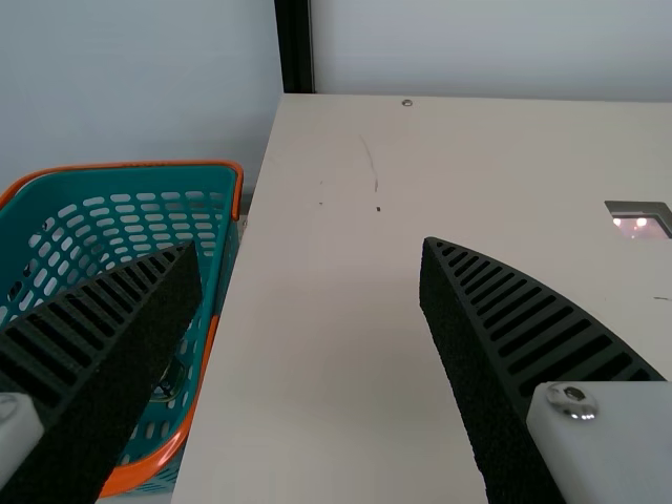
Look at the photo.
**I'd like to know how much farther point (76,109) is than point (461,269) from where the camera is. No need to be exact.**
Approximately 0.54 meters.

**Distance of point (118,204) from the lens? No need to be exact.**
Approximately 0.56 meters.

**How much distance separates the camera from point (563,146)? No need to be exact.**
Approximately 0.48 meters.

**What's the depth of point (287,449) in this frame? No need to be exact.**
Approximately 0.27 meters.

